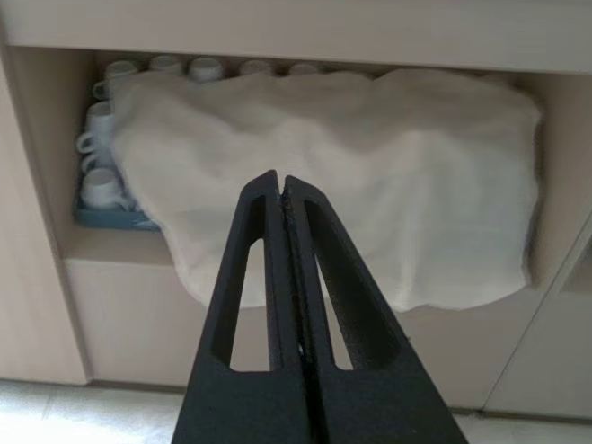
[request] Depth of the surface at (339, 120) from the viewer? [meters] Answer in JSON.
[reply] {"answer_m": 0.944}
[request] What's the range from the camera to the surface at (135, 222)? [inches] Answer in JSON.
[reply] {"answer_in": 39.5}
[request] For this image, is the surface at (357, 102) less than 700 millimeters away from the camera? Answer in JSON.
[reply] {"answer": false}
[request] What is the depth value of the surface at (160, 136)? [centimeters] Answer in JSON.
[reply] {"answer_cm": 94.5}
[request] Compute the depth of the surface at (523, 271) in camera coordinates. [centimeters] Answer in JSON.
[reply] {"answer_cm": 99.6}
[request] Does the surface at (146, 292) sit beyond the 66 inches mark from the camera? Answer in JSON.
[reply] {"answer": false}
